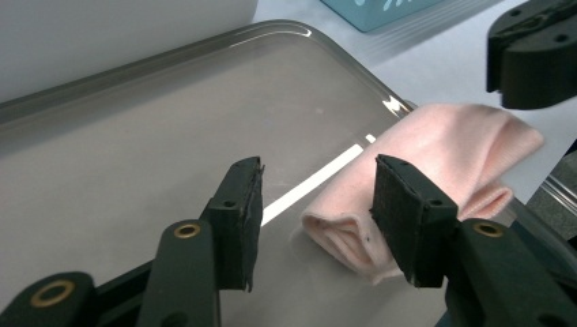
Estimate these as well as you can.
Tell me how far into the scene the point at 471,63 sits, measured from the camera.
Approx. 222 mm

Okay, how far behind the point at 7,237 does the point at 426,47 sit?
Approx. 116 mm

the camera and the point at 290,247 less than 90 mm apart? Answer yes or no.
No

How far is the point at 40,132 from the point at 30,265?
Approx. 60 mm

Please tell me the depth of the point at 40,132 as seen from the camera.
Approx. 132 mm

Looking at this photo, what's the depth of the point at 30,265?
Approx. 104 mm

what is distance between the point at 7,237 and the point at 426,47
Approx. 265 mm

Say how far the point at 188,67 is from the point at 471,63.
Approx. 204 mm

